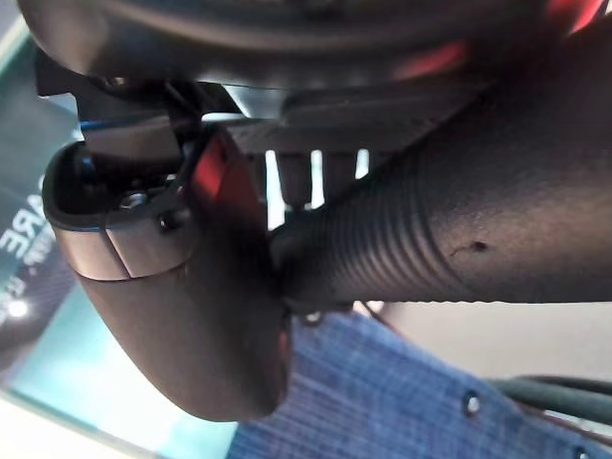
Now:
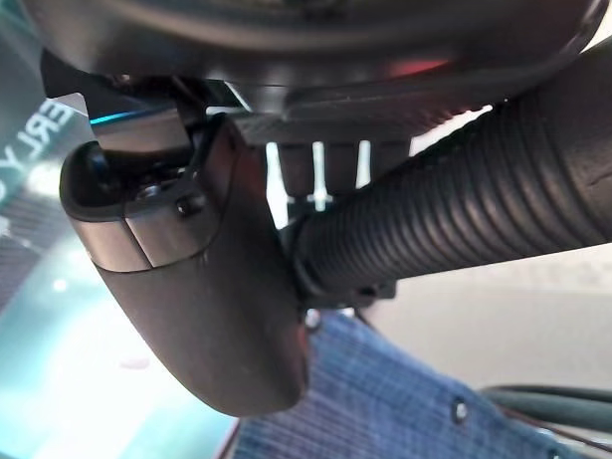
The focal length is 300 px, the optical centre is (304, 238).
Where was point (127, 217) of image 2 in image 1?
moved
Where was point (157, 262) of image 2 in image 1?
moved
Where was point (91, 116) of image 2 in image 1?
on the gripper
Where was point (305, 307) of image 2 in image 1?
on the gripper
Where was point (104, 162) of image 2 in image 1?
on the gripper
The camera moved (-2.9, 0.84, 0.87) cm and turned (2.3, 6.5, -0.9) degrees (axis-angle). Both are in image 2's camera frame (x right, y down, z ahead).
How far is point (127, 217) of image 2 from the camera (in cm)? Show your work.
In image 1: it moved, so can't triangulate
Depth by eye ~ 5.5 cm
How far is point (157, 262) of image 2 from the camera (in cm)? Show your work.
In image 1: it moved, so can't triangulate
Depth by eye ~ 6.0 cm
